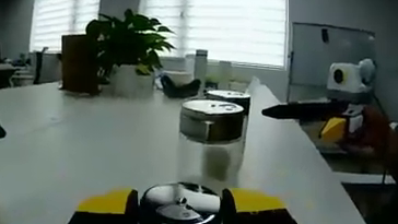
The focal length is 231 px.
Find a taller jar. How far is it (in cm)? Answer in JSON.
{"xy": [209, 141], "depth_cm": 17.6}
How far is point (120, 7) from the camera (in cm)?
287.1
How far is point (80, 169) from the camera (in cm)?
29.6
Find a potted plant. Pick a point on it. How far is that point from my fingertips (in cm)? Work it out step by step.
Where the fingertips would meet: at (177, 178), depth ≈ 12.4 cm
Potted plant: at (122, 48), depth ≈ 92.1 cm
Forward = object depth - fingertip depth = 92.1 - 12.4 = 79.7 cm
Right of the fingertips ≈ -24.2 cm
Down from the fingertips ≈ -21.9 cm
Total distance = sqrt(forward^2 + right^2 + down^2) = sqrt(79.7^2 + (-24.2)^2 + (-21.9)^2) = 86.1 cm
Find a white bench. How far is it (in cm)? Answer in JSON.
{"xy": [66, 146], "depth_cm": 36.9}
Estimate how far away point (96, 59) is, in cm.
92.1
